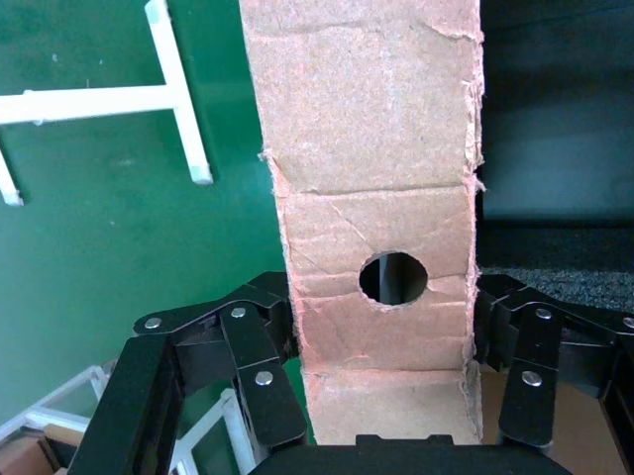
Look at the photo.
camera range to the spot at (496, 130) (centimeters): 37
camera-to-spot at (49, 143) distance (centimeters): 147
straight-line distance the spot at (136, 128) to the spot at (206, 87) (centimeters): 29
Euclidean the spot at (126, 92)–the spot at (496, 130) (centimeters): 104
Distance (the spot at (121, 284), the spot at (49, 143)) (centimeters): 54
more remote of the spot at (121, 284) and the spot at (136, 128): spot at (121, 284)
distance camera to the spot at (70, 228) (centimeters): 163
